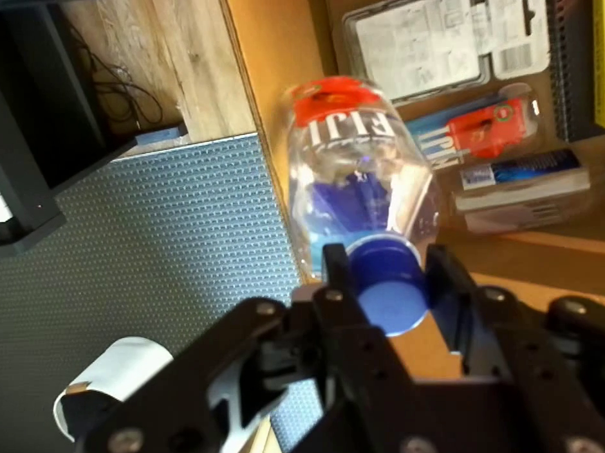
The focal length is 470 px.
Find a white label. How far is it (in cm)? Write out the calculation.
Position in the image: (477, 175)
Edge pixels: (461, 180), (493, 174)
Apparent size = √((493 − 461)² + (180 − 174)²) = 33 px
Real size ≈ 3.0 cm
Depth = focal length × real size / apparent size = 470 × 3.0 / 33 = 42.7 cm
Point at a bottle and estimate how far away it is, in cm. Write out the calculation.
Position in the image: (360, 198)
Edge pixels: (288, 207), (434, 204)
Apparent size = √((434 − 288)² + (207 − 204)²) = 146 px
Real size ≈ 6.8 cm
Depth = focal length × real size / apparent size = 470 × 6.8 / 146 = 21.9 cm
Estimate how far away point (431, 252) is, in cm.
16.2
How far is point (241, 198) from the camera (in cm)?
158.8
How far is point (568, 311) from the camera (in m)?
0.119
